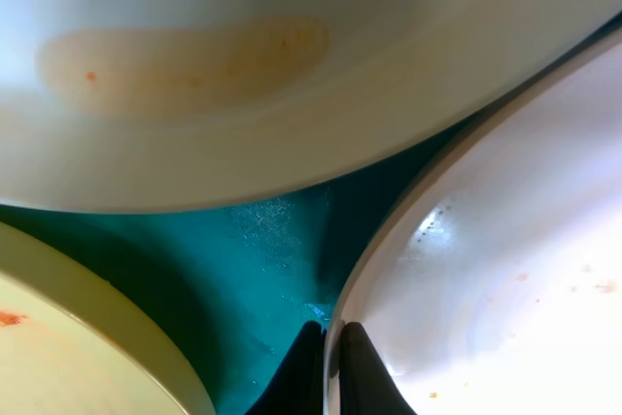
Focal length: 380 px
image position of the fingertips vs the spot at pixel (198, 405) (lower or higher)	higher
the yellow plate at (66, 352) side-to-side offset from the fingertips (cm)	7.9 to the left
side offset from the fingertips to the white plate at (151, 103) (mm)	34 to the left
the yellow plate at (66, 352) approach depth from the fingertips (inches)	0.4
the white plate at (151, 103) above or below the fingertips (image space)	above
